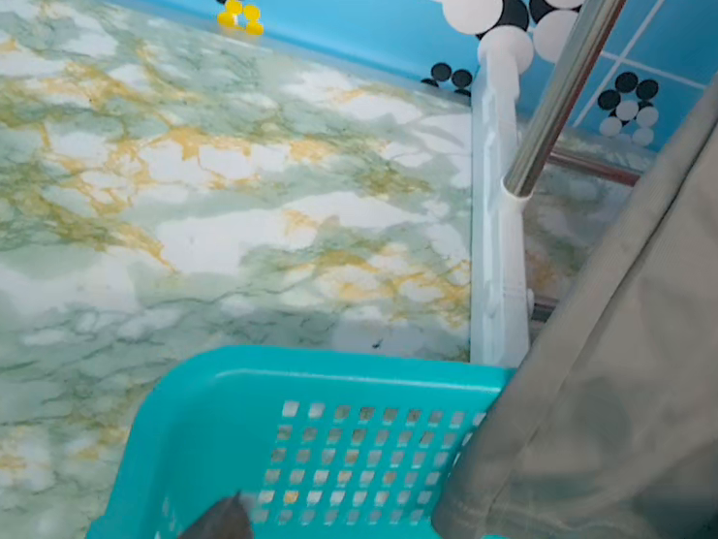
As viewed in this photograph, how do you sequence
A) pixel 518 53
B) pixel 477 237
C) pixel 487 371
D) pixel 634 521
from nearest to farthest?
pixel 487 371 → pixel 634 521 → pixel 477 237 → pixel 518 53

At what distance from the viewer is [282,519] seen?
348 mm

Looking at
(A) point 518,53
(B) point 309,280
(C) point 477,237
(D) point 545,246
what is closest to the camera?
(B) point 309,280

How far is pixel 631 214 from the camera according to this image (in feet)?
0.80

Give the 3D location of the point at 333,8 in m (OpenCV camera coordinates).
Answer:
(-0.020, -0.221, 0.584)

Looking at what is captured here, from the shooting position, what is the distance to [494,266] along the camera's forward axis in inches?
17.51

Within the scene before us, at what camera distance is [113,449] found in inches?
14.38

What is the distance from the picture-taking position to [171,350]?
1.316 feet

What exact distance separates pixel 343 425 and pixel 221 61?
0.34m

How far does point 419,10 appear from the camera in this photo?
0.58 meters

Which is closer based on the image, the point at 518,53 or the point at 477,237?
the point at 477,237

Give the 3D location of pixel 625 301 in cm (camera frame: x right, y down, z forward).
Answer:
(11.5, 1.3, 26.6)

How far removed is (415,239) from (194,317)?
0.16m

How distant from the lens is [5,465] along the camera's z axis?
0.35 m

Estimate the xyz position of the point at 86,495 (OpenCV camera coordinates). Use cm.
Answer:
(-11.5, 9.2, 35.3)

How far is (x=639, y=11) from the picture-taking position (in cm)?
55.0

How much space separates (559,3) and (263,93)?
277 mm

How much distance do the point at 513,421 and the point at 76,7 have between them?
44.3 centimetres

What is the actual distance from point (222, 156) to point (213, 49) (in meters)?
0.11

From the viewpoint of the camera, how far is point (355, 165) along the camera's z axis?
1.690ft

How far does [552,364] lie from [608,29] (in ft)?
0.62

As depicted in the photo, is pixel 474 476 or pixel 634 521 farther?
pixel 634 521

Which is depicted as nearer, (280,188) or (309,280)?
(309,280)
